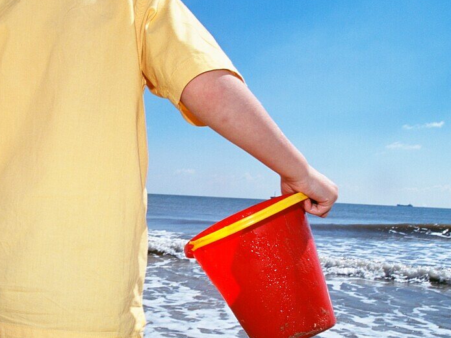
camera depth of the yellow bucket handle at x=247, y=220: 94.2 cm.
